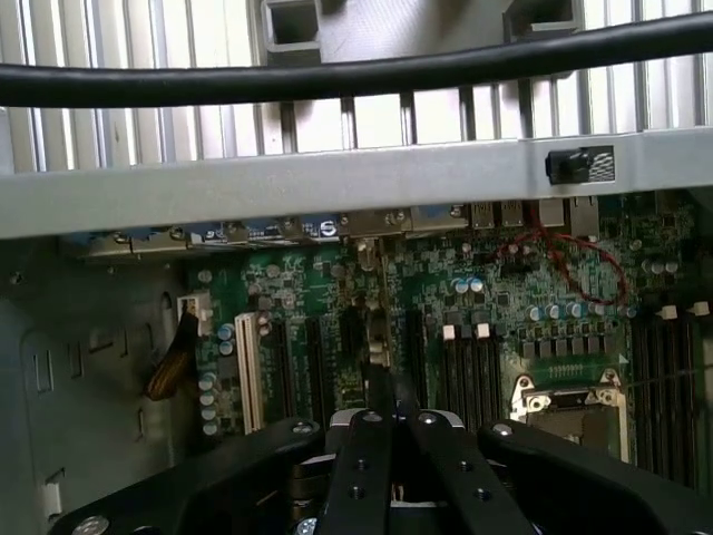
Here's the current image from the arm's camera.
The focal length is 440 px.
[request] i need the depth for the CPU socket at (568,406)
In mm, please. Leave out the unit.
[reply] 276
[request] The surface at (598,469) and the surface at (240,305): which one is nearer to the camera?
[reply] surface at (598,469)
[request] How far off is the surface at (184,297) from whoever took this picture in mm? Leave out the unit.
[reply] 248
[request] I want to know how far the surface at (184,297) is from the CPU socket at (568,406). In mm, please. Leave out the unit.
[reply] 244
